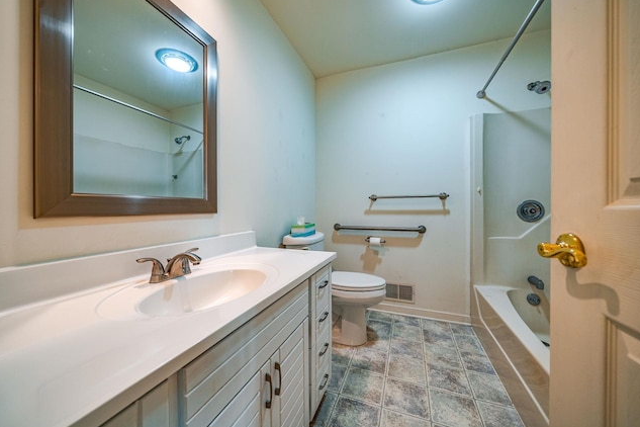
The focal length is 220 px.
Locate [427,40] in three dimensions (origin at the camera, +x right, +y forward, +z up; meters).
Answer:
(0.85, 1.71, 1.37)

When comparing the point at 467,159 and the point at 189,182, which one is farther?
the point at 467,159

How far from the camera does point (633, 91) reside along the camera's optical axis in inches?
14.0

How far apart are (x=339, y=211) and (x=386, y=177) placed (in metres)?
0.55

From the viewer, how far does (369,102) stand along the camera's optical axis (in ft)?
6.70

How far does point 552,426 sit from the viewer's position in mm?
491

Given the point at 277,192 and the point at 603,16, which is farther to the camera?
the point at 277,192

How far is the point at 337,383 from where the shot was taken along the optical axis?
1.21 m

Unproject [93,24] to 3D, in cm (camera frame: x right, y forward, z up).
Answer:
(-70, 68, 58)

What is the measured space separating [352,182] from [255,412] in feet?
5.94

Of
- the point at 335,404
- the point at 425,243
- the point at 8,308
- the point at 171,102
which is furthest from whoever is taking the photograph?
the point at 425,243

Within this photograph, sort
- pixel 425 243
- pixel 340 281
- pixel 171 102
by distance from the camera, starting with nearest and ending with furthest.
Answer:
pixel 171 102 → pixel 340 281 → pixel 425 243

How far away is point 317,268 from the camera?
922mm

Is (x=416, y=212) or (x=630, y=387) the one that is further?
(x=416, y=212)

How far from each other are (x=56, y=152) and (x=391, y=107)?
2100mm

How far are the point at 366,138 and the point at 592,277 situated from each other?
1858mm

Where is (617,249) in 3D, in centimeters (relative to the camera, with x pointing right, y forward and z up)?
(50, 36, -6)

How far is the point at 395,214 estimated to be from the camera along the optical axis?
1976 mm

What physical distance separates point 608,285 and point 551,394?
12.2 inches

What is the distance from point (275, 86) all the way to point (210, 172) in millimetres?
911

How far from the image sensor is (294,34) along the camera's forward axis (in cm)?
169

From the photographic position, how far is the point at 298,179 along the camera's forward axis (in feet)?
6.23

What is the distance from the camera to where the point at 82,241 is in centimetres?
65
